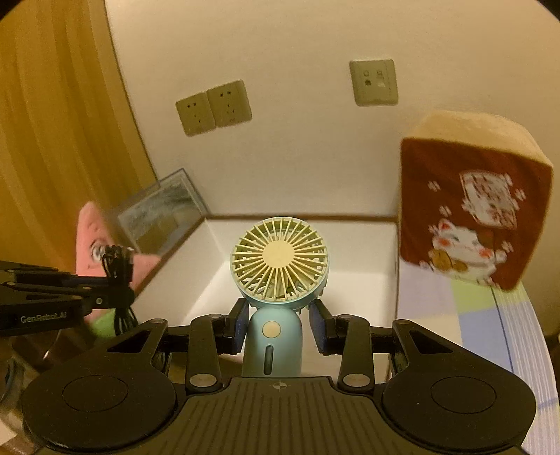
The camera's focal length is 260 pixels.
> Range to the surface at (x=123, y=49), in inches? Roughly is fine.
17in, roughly.
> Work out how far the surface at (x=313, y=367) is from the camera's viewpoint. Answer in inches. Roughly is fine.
12in, roughly.
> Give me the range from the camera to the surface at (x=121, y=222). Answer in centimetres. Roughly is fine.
Depth: 49cm.
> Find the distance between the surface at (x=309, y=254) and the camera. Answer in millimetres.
143mm or so.
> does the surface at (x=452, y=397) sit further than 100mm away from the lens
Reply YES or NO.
NO.
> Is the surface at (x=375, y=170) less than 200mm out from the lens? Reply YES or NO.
NO.
